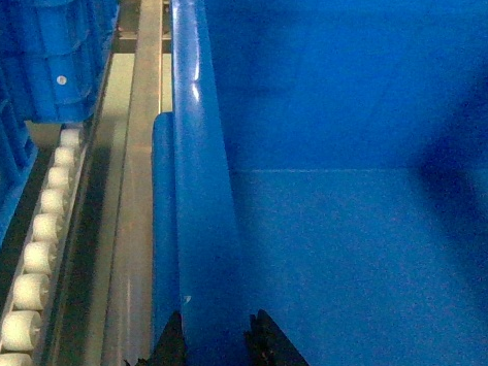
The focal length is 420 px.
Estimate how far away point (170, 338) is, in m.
0.084
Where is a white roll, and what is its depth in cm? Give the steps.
Pixel: (21, 328)
Opposite edges: (21, 310), (21, 351)
Span in the image = 351 - 310 = 41 px
Actual span ~ 3.0 cm
Depth = focal length * actual span / span in the image = 420 * 3.0 / 41 = 30.7 cm
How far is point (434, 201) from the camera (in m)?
0.325
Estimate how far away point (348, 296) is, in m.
0.273
